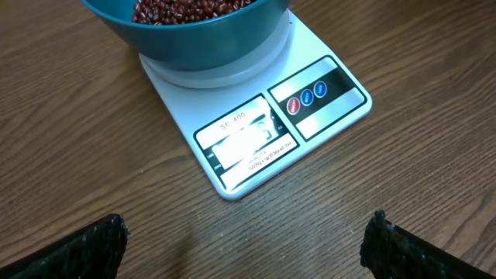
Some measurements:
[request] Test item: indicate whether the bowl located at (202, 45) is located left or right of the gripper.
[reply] left
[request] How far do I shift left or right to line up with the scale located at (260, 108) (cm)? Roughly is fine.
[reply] right 1 cm
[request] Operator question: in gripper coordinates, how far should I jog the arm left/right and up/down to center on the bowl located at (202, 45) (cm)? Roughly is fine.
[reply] left 3 cm, then up 6 cm
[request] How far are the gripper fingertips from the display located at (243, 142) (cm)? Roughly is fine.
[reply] 11 cm
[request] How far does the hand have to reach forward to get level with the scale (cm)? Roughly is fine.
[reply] 13 cm
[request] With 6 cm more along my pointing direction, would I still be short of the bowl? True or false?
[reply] true
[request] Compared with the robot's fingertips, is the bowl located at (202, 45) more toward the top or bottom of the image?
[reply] top
